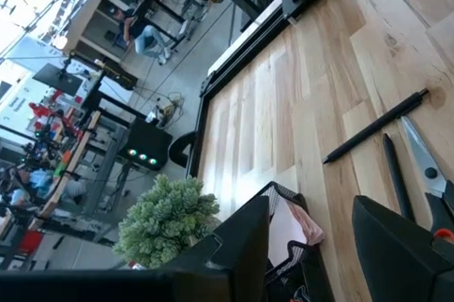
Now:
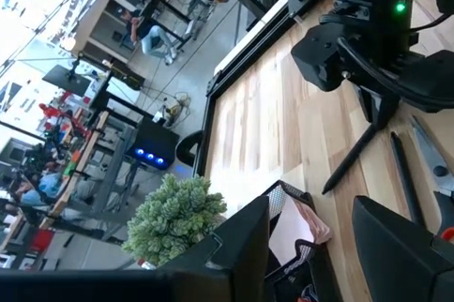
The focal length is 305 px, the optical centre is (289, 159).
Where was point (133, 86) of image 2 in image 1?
[126, 86]
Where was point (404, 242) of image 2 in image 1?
on the gripper
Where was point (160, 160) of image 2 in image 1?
[153, 161]
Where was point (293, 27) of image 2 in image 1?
[286, 29]
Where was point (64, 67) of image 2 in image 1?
[55, 65]
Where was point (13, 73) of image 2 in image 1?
[2, 71]
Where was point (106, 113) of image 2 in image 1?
[98, 113]
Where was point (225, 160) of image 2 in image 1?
[218, 161]
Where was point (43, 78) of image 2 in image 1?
[33, 77]
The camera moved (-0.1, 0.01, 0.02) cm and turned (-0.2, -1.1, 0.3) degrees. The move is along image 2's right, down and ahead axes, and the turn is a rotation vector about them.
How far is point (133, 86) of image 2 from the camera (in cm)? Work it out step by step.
Same point in image 1: (126, 86)
Lens distortion: small
Corrected for the turn = (126, 86) rotated by (0.2, 1.1, -0.3) degrees = (133, 86)
Parallax in x = 133 - 133 = 0 px, too small to triangulate
Estimated depth ~ 486.8 cm
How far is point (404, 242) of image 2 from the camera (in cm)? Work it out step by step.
Same point in image 1: it moves with the camera, so can't triangulate
Estimated depth ~ 7.0 cm
